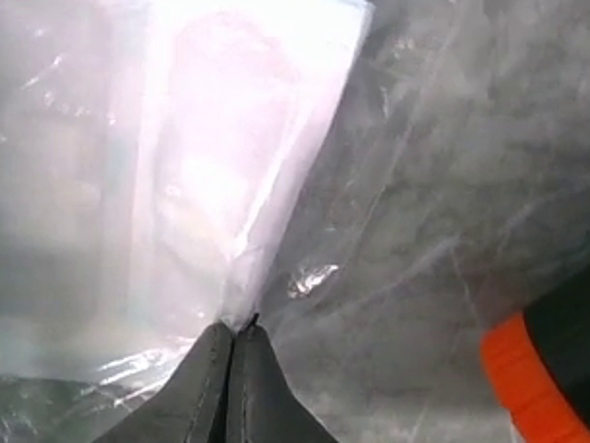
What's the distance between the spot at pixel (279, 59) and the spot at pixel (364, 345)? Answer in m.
approx 0.059m
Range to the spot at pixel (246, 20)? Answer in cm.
It's roughly 12.4cm from the lens.
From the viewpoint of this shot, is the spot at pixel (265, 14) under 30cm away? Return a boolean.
true
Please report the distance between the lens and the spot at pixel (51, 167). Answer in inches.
Roughly 5.4in.
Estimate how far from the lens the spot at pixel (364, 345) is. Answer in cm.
Estimated at 15.1cm.
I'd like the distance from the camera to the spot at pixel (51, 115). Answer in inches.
Approximately 5.3in.
